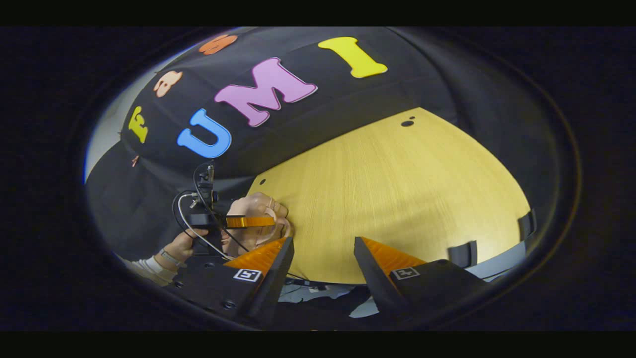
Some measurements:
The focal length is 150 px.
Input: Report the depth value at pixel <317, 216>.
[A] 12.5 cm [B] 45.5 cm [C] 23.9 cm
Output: [B] 45.5 cm
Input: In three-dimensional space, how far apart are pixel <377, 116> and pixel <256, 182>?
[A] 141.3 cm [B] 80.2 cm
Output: [B] 80.2 cm
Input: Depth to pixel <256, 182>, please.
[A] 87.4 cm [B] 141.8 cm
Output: [A] 87.4 cm
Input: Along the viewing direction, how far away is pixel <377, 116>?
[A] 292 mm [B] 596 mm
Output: [B] 596 mm
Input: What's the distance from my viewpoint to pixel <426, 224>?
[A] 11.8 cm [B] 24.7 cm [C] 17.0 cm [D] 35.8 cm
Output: [B] 24.7 cm
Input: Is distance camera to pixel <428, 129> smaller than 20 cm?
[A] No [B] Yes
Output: [A] No
